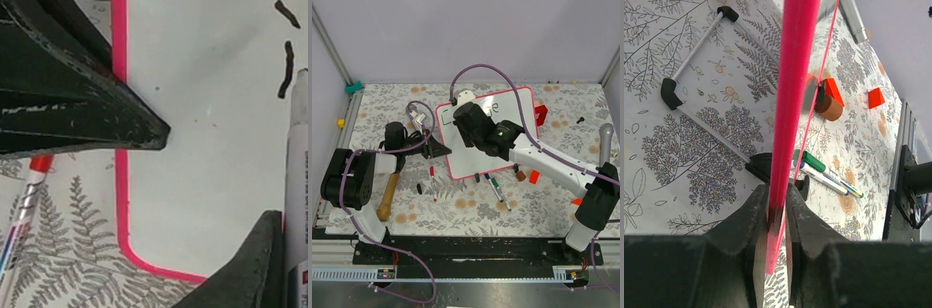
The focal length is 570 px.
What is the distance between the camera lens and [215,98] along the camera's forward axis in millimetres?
252

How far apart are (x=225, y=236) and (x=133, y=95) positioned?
0.325 feet

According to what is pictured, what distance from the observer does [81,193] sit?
0.38m

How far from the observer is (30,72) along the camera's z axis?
9.55 inches

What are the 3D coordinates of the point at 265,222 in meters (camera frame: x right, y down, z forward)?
(0.025, 0.016, 0.128)

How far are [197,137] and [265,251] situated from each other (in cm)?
16.4

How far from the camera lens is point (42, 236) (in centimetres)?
38.2

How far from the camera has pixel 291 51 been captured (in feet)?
0.74

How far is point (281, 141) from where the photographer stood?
25.6 cm

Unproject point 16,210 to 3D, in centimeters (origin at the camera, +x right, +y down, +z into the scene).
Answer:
(-8.0, 3.5, 37.8)

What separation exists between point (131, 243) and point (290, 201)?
0.20 meters

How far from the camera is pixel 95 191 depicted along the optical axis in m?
0.38

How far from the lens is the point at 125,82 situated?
0.26 metres

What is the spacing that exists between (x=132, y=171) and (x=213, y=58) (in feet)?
0.27

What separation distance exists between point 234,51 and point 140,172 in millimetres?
90

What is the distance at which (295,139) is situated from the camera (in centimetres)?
15.7

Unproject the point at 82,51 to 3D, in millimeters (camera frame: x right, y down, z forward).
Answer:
(-27, -42, 247)
